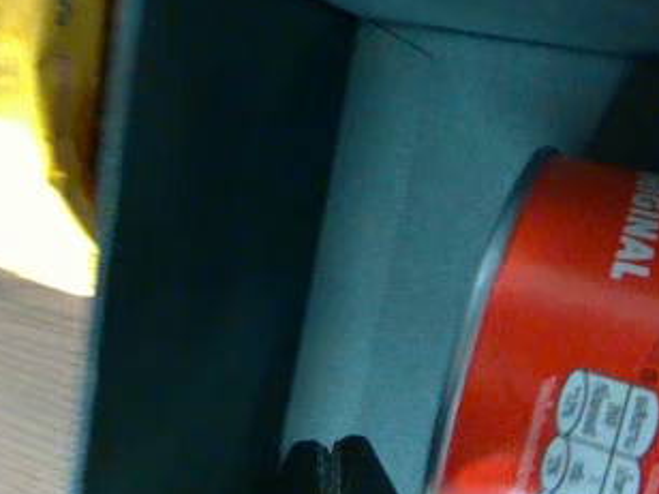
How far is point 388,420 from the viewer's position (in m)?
0.17

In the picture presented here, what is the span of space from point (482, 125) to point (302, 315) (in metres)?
0.06

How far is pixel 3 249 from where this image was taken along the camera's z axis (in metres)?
0.19

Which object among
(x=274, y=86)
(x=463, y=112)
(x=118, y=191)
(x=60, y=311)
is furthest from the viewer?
(x=60, y=311)

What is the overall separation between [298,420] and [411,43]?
0.10 metres

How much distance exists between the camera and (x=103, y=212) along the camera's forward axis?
0.10m

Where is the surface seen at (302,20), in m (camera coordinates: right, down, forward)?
(-0.005, -0.045, 0.136)

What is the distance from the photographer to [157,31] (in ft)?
0.32

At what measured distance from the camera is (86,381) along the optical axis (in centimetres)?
10.4

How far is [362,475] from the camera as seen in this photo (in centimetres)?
8.0

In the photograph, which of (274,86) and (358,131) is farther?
(358,131)

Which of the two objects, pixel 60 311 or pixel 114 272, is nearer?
pixel 114 272

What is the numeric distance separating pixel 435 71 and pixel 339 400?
82mm

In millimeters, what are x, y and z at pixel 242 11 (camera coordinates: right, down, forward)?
(-15, -40, 116)

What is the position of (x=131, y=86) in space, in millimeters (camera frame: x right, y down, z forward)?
(-28, -22, 96)

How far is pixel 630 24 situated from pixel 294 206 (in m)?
0.08

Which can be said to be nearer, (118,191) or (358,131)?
(118,191)

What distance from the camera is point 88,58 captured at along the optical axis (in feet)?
0.59

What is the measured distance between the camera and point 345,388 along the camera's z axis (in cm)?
17.2

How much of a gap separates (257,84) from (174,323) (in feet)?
0.15

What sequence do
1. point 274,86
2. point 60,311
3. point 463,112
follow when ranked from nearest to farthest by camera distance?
point 274,86
point 463,112
point 60,311

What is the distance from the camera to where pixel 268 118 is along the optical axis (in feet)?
0.43

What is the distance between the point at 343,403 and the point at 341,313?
2.3 centimetres
